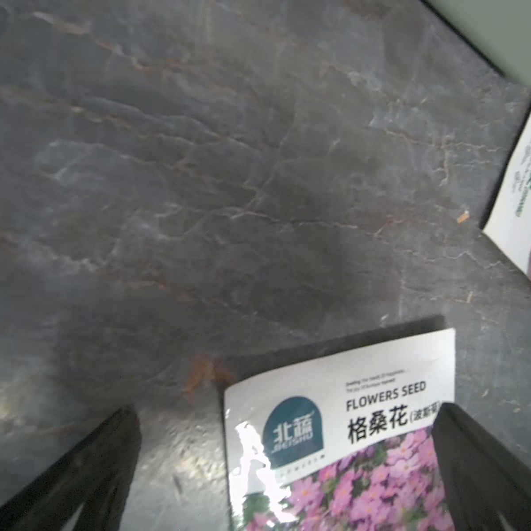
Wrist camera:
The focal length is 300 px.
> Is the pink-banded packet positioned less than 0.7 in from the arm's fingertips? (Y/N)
N
